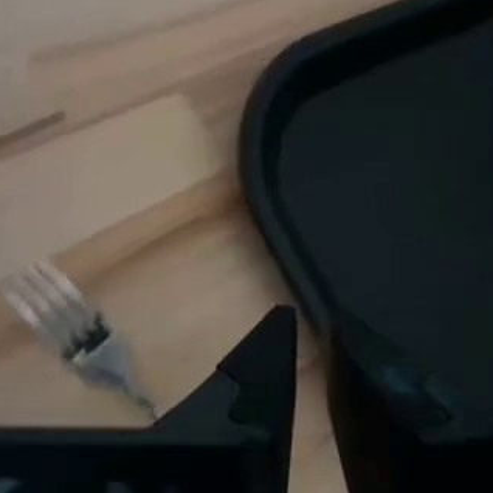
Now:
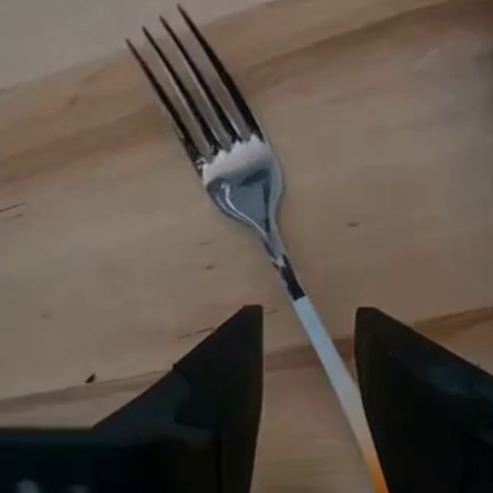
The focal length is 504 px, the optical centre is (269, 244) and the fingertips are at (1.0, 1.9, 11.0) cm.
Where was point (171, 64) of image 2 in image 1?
[42, 292]
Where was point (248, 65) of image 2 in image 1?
[88, 280]
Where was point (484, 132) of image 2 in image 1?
[236, 286]
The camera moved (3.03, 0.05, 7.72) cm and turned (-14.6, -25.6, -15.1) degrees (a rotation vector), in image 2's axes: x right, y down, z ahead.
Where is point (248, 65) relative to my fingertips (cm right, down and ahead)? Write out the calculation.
Same point in image 1: (88, 280)
Lens distortion: small
With the camera's turn undone = (88, 280) rotated by (14.6, 25.6, 15.1) degrees = (332, 134)
Disparity in x = 332 - 248 = 84 px
Pixels from centre = 332 - 269 = 63 px
Depth = (focal length * move right - pixels from centre * move ahead) / disparity = (504 * 3.03 - 63 * 7.72) / 84 = (1527.12 - 486.36) / 84 = 1040.76 / 84 = 12.4 cm
Right of the camera = (x - centre x) * depth / focal length = (248 - 269) * 12.4 / 504 = -0.5 cm
Down from the camera = (y - centre y) * depth / focal length = (65 - 244) * 12.4 / 504 = -4.4 cm
Offset = (right, down, depth) - fingertips = (-0.5, -4.4, 12.4) - (1.0, 1.9, 11.0) = (-1.5, -6.3, 1.4) cm
Between the fingers? no
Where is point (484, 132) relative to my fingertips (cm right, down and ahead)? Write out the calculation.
Same point in image 1: (236, 286)
Lens distortion: small
With the camera's turn undone = (236, 286) rotated by (14.6, 25.6, 15.1) degrees = (478, 175)
Disparity in y = 175 - 132 = 43 px
Pixels from centre = 175 - 244 = -69 px
Depth = (focal length * move down - pixels from centre * move ahead) / disparity = (504 * 0.05 - (-69) * 7.72) / 43 = (25.2 - (-532.68)) / 43 = 557.88 / 43 = 13.0 cm
Right of the camera = (x - centre x) * depth / focal length = (484 - 269) * 13.0 / 504 = 5.5 cm
Down from the camera = (y - centre y) * depth / focal length = (132 - 244) * 13.0 / 504 = -2.9 cm
Offset = (right, down, depth) - fingertips = (5.5, -2.9, 13.0) - (1.0, 1.9, 11.0) = (4.5, -4.8, 2.0) cm
Between the fingers? no
